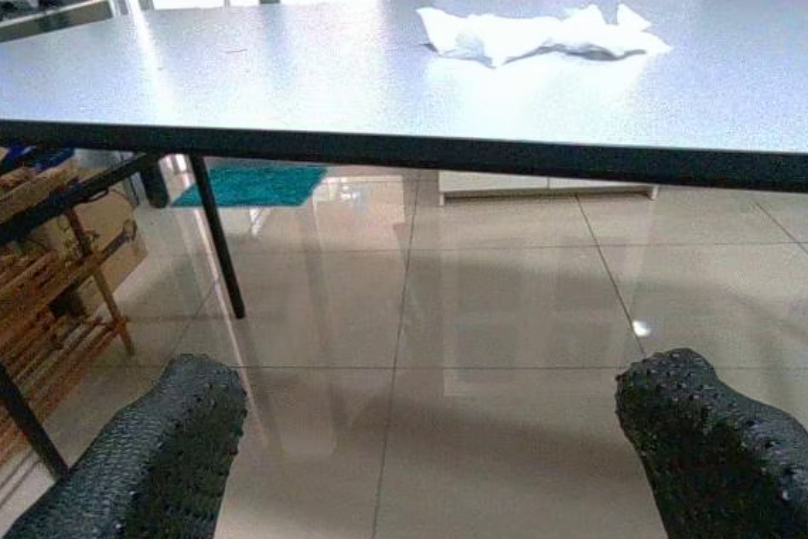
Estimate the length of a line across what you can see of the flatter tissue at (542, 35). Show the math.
Physical span ≈ 19.8 cm
Opposite edges: (429, 38), (653, 34)
Apparent span = √((653 − 429)² + (38 − 34)²) = 224 px
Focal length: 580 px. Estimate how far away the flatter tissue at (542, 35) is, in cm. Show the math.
Distance from the camera = focal length × physical span / apparent span = 580 × 19.8 / 224 = 51.3 cm
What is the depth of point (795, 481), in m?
0.063
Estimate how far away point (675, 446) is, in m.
0.085
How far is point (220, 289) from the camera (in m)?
1.467
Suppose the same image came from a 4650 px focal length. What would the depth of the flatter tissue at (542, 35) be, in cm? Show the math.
Distance from the camera = focal length × physical span / apparent span = 4650 × 19.8 / 224 = 411.0 cm
